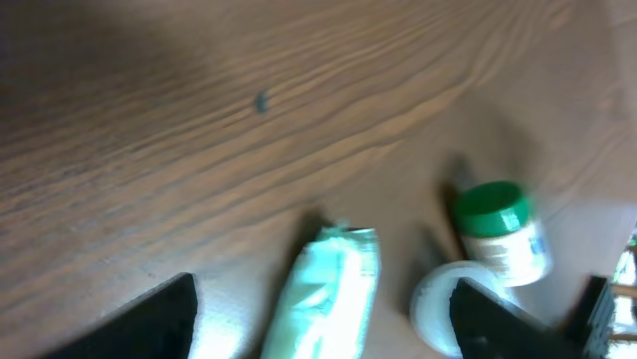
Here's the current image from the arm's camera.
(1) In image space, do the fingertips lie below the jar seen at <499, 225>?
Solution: Yes.
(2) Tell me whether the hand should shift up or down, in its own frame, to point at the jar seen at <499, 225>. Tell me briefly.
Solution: It's down in the gripper's frame.
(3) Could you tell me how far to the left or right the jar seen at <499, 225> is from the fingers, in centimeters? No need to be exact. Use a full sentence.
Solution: To be in line with the jar seen at <499, 225>, the fingertips should slide 16 cm to the right.
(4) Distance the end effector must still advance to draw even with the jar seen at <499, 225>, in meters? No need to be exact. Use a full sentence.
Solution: Projected onto the approach axis, the distance from the fingertips to the jar seen at <499, 225> comes to 0.17 m.
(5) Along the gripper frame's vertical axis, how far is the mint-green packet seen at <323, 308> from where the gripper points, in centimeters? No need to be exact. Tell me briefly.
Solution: The gripper should go 10 cm down.
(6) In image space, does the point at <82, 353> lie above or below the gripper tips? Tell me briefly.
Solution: The point at <82, 353> appears below the gripper tips in the picture.
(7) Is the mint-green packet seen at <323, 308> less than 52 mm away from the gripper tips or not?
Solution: no
